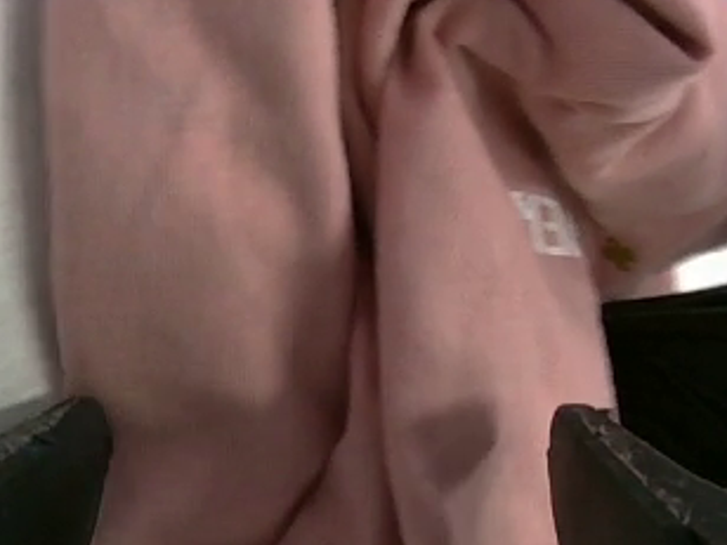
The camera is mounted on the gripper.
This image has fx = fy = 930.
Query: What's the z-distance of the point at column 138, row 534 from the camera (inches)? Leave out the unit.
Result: 5.8
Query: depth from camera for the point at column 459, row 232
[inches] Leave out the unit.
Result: 5.6
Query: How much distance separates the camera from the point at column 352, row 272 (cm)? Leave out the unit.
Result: 14.5
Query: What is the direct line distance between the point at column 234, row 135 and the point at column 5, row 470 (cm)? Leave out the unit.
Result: 5.4
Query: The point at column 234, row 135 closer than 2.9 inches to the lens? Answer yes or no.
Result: No
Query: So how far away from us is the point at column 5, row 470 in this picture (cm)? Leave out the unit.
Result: 11.3
